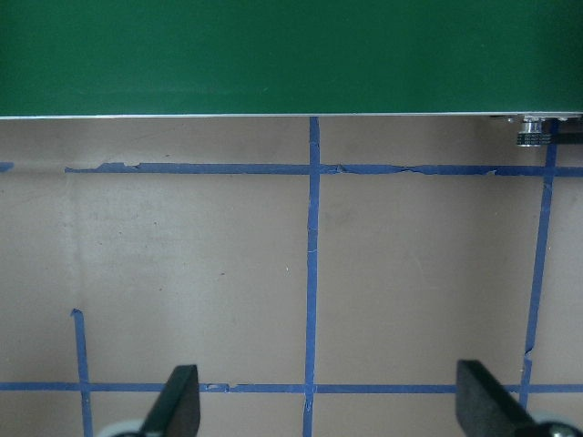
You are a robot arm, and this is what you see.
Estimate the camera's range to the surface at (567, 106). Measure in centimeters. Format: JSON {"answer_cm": 34}
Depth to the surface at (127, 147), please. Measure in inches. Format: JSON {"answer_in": 16}
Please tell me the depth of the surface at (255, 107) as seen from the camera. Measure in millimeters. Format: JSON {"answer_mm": 344}
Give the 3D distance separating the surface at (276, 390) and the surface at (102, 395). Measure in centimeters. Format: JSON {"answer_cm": 19}
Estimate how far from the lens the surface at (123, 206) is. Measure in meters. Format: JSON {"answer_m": 0.43}
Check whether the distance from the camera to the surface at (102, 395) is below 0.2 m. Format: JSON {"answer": false}
